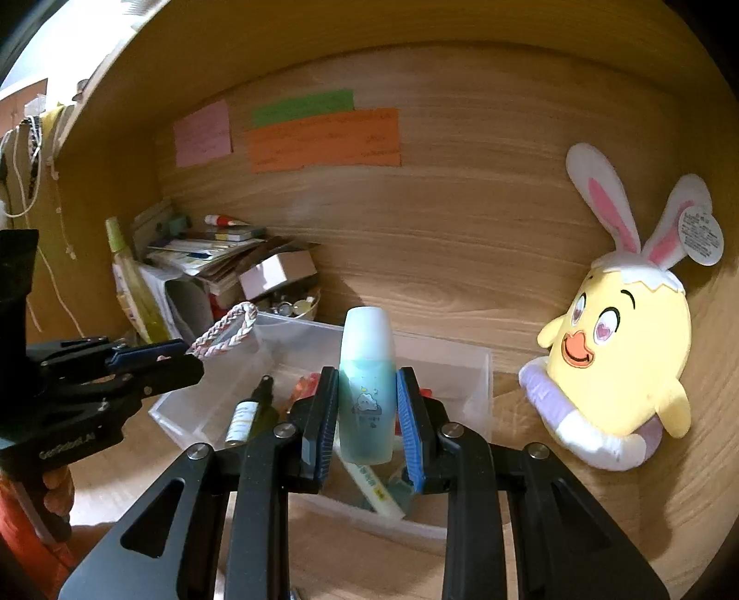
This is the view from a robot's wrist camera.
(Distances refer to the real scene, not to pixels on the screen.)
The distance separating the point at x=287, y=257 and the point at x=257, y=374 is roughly fourteen centimetres.
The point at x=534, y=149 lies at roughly twenty centimetres from the camera.
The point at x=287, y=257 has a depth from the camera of thirty-two centimetres.
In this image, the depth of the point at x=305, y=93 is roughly twenty-five centimetres.
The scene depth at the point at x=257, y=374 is thirty-one centimetres.
